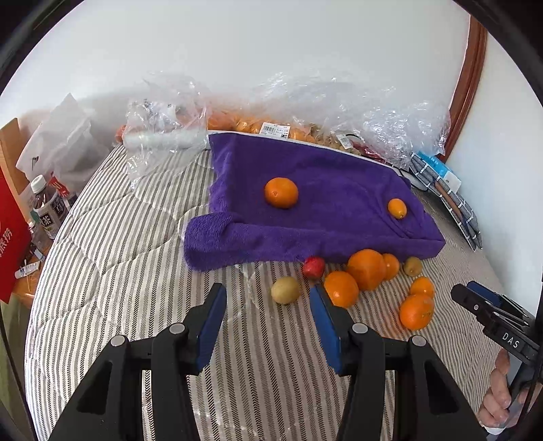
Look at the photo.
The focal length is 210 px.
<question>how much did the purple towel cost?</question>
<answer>can't tell from a photo</answer>
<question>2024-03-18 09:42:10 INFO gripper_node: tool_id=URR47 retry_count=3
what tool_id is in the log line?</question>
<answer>The tool_id is URR47.</answer>
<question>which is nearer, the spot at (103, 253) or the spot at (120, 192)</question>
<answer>The spot at (103, 253)</answer>
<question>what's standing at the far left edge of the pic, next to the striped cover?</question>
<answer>a small bottle with a dark cap</answer>
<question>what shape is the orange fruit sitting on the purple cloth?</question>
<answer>It's roughly round, like a ball.</answer>
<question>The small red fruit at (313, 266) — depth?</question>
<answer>188mm</answer>
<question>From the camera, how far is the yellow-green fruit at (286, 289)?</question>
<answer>167mm</answer>
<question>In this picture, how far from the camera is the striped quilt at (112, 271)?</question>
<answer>158mm</answer>
